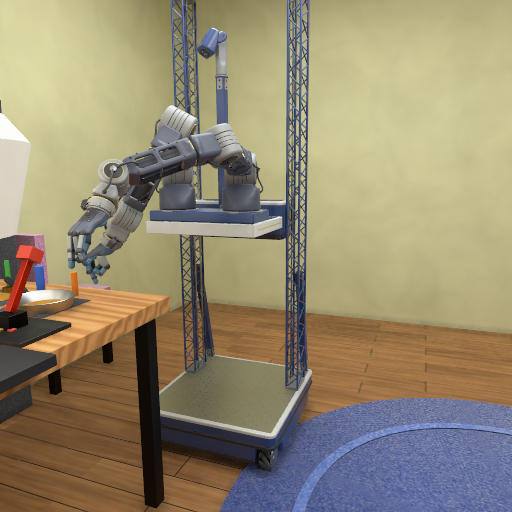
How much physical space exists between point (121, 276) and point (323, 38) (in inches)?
90.31

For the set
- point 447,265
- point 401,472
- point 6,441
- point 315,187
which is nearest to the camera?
point 401,472

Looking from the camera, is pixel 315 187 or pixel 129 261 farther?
pixel 315 187

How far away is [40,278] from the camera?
1493 mm

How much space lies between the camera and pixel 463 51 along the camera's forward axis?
9.726 feet

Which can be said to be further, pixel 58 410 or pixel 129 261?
pixel 129 261

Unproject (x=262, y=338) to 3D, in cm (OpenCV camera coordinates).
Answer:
(4.6, 58.4, 310.2)

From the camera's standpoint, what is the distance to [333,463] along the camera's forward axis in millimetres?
1715

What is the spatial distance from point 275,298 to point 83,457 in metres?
2.202

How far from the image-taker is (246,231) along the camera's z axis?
152.6cm

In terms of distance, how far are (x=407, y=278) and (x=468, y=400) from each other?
127.6cm

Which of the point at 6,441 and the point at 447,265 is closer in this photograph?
the point at 6,441

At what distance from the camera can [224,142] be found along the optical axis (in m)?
1.193

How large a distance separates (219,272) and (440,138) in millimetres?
2068

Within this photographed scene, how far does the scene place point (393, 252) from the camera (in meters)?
3.349

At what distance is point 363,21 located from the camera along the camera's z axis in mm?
3153

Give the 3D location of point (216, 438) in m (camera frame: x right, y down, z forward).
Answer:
(-0.154, 0.711, 1.709)

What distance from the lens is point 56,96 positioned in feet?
8.097

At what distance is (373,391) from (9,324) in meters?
1.835

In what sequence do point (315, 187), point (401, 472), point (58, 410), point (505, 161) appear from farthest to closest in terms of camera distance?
1. point (315, 187)
2. point (505, 161)
3. point (58, 410)
4. point (401, 472)

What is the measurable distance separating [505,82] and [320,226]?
1.582 m

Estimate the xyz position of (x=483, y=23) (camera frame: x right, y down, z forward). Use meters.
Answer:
(1.503, -1.537, 2.898)

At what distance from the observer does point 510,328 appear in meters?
3.148
